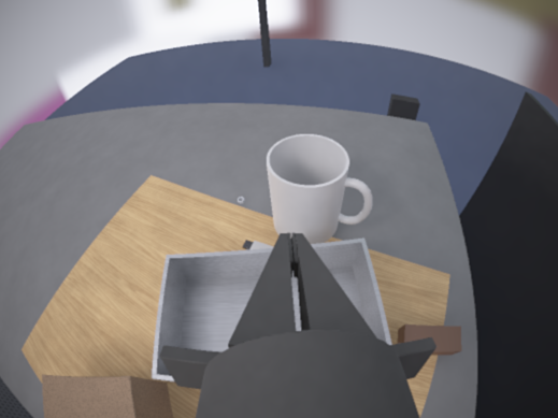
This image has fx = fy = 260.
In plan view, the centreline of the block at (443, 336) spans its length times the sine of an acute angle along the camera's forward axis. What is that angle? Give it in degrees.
about 13°
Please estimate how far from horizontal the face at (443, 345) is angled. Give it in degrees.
about 1°
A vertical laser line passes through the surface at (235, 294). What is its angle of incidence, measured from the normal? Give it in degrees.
about 0°
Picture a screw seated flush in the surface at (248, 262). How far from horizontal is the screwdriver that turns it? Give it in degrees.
about 0°
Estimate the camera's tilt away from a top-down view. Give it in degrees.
about 39°
